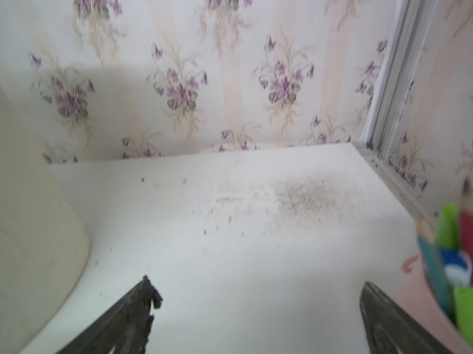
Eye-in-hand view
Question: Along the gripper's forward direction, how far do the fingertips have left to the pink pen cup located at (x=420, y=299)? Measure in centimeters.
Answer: About 1.7 centimeters.

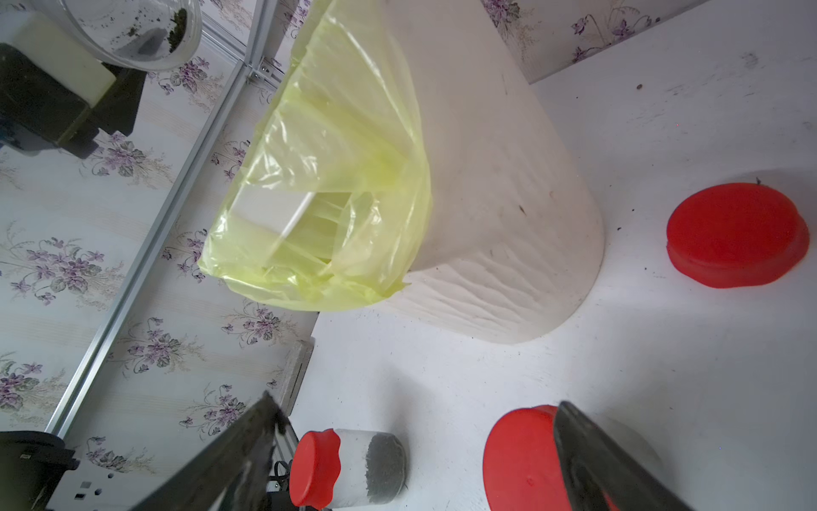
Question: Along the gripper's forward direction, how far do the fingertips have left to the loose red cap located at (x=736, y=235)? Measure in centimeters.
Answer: About 12.4 centimeters.

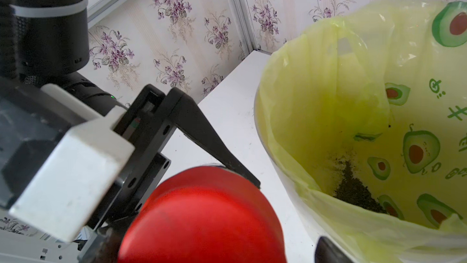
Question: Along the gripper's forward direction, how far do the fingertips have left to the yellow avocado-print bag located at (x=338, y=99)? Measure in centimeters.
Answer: About 27.5 centimeters.

